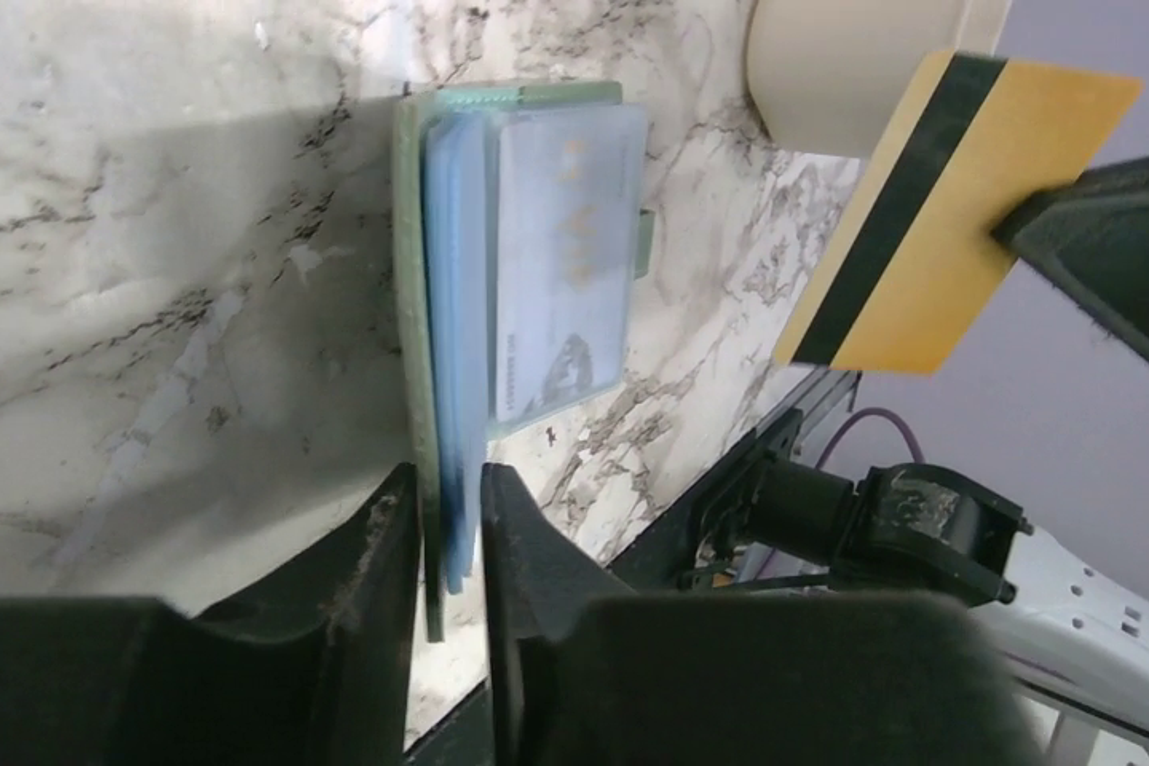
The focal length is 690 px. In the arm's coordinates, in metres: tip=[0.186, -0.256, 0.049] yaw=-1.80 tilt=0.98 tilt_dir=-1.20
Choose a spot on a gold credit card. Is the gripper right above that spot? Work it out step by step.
Gold credit card: at (1001, 123)
Where the gripper would land: (337, 431)
Error right in the image: about 0.102 m
Error up in the image: about 0.072 m
Image right, in the arm's axes = (cos(yaw), sin(yaw)) = (cos(-1.80), sin(-1.80)) = (-0.227, -0.974)
Image up, in the arm's axes = (-sin(yaw), cos(yaw)) = (0.974, -0.227)
Move = error right * image right + error up * image up = 0.102 * (-0.227, -0.974) + 0.072 * (0.974, -0.227) = (0.047, -0.116) m
Target = tip + move = (0.186, -0.256) + (0.047, -0.116) = (0.233, -0.372) m
Distance to move = sqrt(0.047^2 + (-0.116)^2) = 0.125 m
Lined up (within 0.02 m)? 0.125 >= 0.02, so no
